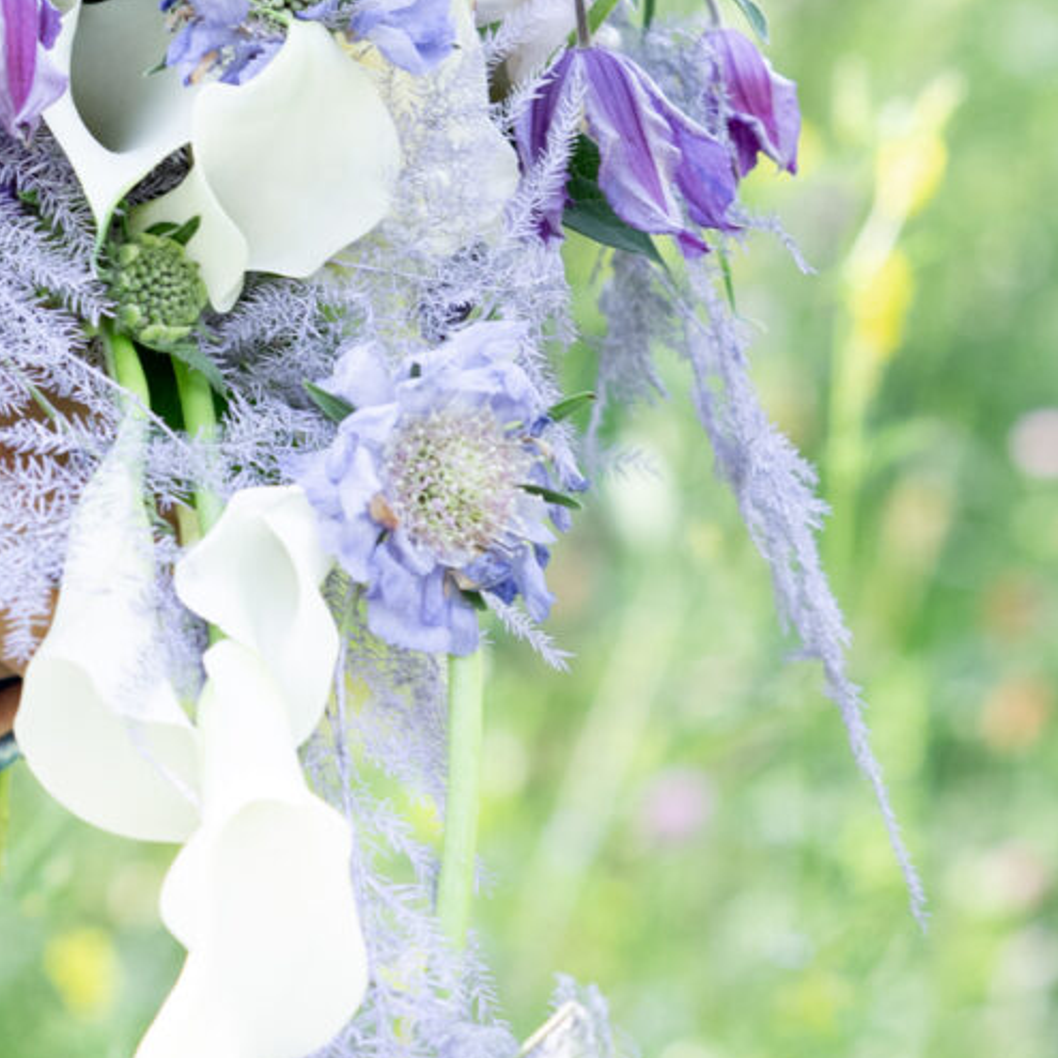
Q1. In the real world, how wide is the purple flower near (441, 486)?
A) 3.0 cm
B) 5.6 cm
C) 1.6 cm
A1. B)

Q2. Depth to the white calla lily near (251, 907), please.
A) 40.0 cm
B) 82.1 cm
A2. B)

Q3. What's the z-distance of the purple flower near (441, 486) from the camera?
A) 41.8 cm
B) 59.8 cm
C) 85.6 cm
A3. C)

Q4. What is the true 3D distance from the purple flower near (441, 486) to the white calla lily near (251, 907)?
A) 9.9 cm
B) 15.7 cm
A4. A)

